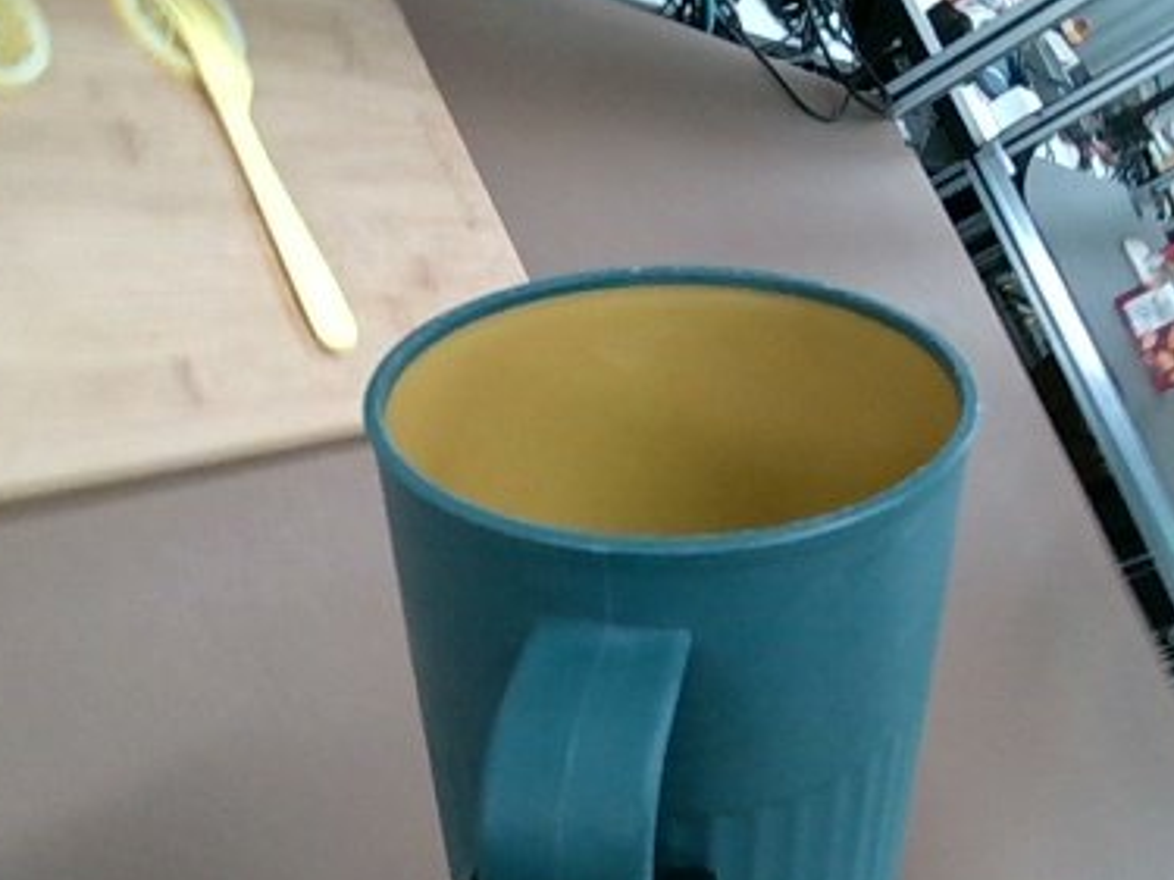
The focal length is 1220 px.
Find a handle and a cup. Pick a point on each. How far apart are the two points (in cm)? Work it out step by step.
Handle: at (587, 709), depth ≈ 12.4 cm
Cup: at (671, 483), depth ≈ 19.8 cm
Gap in the image plane ≈ 2.5 cm
Depth gap = 19.8 - 12.4 = 7.4 cm
Total distance = √(gap in the image plane² + depth gap²) = √(2.5² + 7.4²) = 7.8 cm
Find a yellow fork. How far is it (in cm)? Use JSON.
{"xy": [220, 61], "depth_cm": 47.9}
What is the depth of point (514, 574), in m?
0.132
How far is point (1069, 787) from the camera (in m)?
1.021
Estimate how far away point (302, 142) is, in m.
0.512
